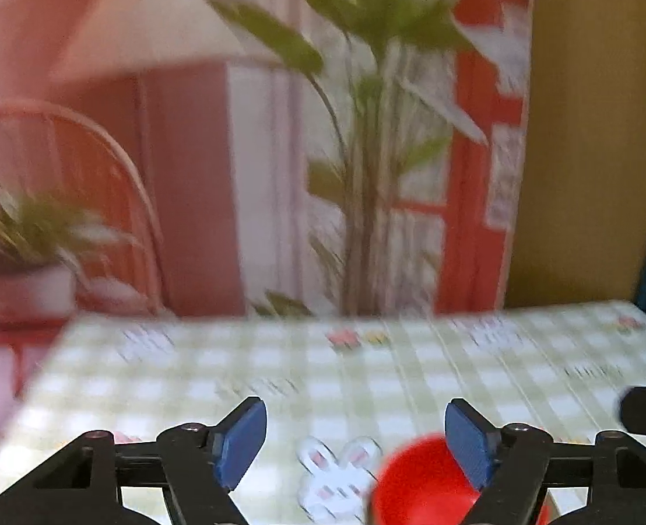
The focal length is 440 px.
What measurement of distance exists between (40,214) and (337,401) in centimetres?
44.1

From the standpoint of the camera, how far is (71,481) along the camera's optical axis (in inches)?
2.83

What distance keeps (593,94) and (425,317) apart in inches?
15.94

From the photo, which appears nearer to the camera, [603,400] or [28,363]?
[603,400]

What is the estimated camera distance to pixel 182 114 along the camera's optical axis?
462 mm

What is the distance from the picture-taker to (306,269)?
58.4 cm

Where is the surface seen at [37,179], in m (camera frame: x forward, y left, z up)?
(0.454, 0.363, 0.111)

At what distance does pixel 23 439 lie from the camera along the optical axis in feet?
1.10

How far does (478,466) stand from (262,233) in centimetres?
48.3

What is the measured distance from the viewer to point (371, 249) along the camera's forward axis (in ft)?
1.88

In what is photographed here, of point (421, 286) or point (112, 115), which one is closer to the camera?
point (112, 115)

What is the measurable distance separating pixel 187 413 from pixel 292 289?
0.812 ft

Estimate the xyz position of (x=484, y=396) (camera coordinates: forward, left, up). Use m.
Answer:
(0.423, -0.171, -0.142)

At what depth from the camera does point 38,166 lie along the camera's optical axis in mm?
447

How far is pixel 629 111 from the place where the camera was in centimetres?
49.2

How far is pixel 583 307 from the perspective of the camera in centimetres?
58.4
